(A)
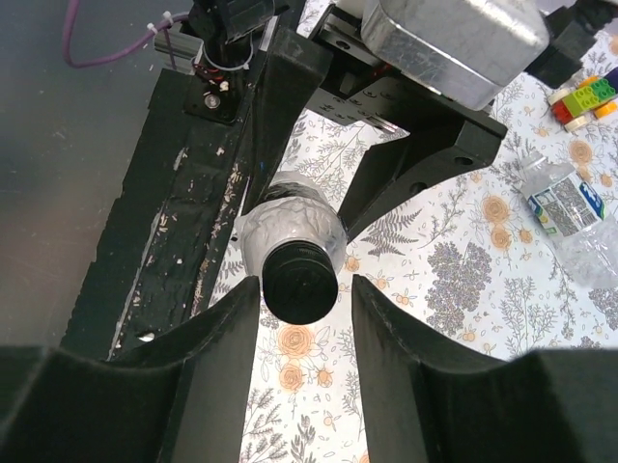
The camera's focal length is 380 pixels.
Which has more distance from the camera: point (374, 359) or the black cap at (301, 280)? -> black cap at (301, 280)
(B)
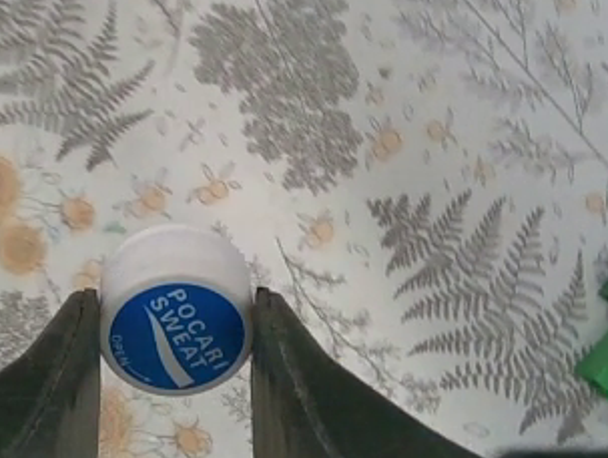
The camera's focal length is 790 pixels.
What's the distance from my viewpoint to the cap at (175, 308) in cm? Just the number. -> 14.0
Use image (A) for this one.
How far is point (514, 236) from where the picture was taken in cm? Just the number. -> 52.0
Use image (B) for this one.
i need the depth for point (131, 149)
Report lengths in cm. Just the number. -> 43.3
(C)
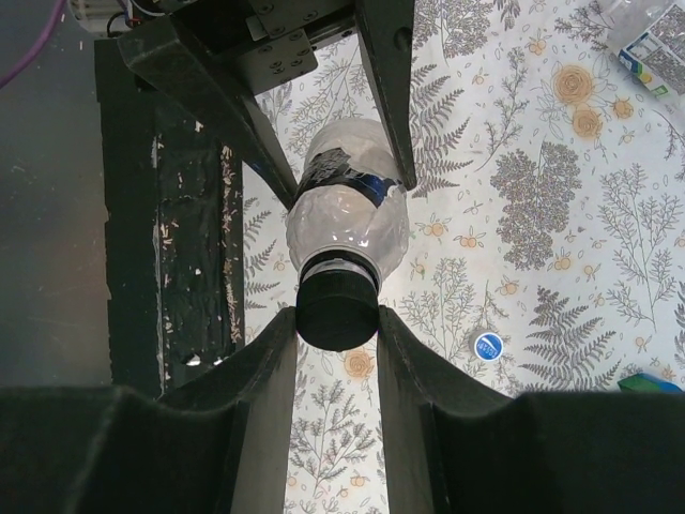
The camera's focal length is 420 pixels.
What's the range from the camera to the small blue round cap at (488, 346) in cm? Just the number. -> 40.7
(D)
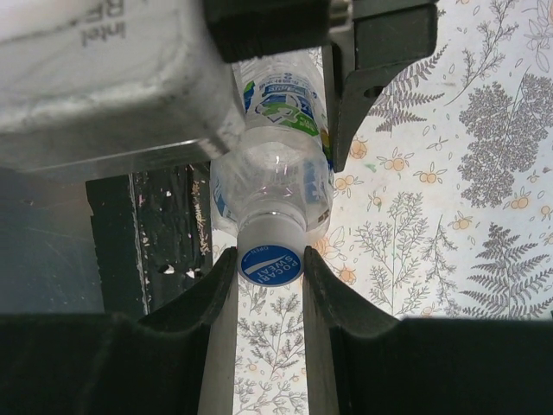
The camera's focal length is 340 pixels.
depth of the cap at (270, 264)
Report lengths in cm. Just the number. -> 14.0
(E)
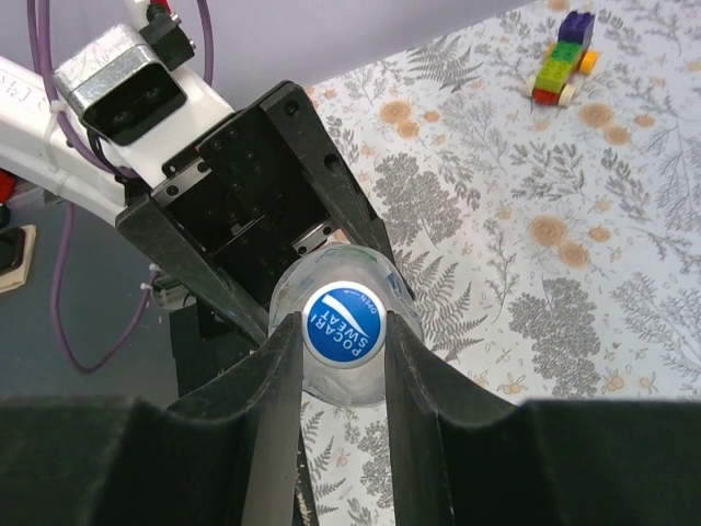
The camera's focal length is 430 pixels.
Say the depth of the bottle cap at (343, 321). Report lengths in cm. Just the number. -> 14.3
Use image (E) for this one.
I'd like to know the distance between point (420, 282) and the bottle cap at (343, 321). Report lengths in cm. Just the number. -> 37.8
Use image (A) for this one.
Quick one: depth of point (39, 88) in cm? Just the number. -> 47.3
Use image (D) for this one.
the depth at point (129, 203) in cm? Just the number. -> 38.2
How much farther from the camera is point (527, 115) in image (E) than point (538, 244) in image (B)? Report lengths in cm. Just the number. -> 14.4
